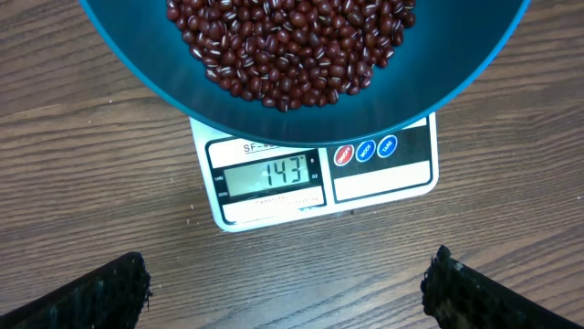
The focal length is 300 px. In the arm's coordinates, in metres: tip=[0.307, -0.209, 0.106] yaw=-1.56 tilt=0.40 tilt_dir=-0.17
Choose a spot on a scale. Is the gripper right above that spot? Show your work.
Scale: at (383, 178)
Where the gripper would land: (280, 207)
Gap right in the picture ≈ 0.068 m
Gap up in the picture ≈ 0.019 m
Picture right, in the arm's axes = (cos(yaw), sin(yaw)) = (cos(-1.56), sin(-1.56)) = (0.011, -1.000)
Picture up, in the arm's axes = (-sin(yaw), cos(yaw)) = (1.000, 0.011)
Move = gap right * picture right + gap up * picture up = 0.068 * (0.011, -1.000) + 0.019 * (1.000, 0.011) = (0.020, -0.068) m
Target = tip + move = (0.307, -0.209) + (0.020, -0.068) = (0.327, -0.277) m
Length of the move = sqrt(0.020^2 + (-0.068)^2) = 0.071 m
Lined up (within 0.02 m)? 0.071 >= 0.02, so no
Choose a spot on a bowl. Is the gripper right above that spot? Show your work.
Bowl: at (137, 55)
Where the gripper would land: (280, 207)
Gap right in the picture ≈ -0.053 m
Gap up in the picture ≈ 0.072 m
Picture right, in the arm's axes = (cos(yaw), sin(yaw)) = (cos(-1.56), sin(-1.56)) = (0.011, -1.000)
Picture up, in the arm's axes = (-sin(yaw), cos(yaw)) = (1.000, 0.011)
Move = gap right * picture right + gap up * picture up = -0.053 * (0.011, -1.000) + 0.072 * (1.000, 0.011) = (0.071, 0.054) m
Target = tip + move = (0.307, -0.209) + (0.071, 0.054) = (0.378, -0.155) m
Length of the move = sqrt(0.071^2 + 0.054^2) = 0.089 m
Lined up (within 0.02 m)? 0.089 >= 0.02, so no
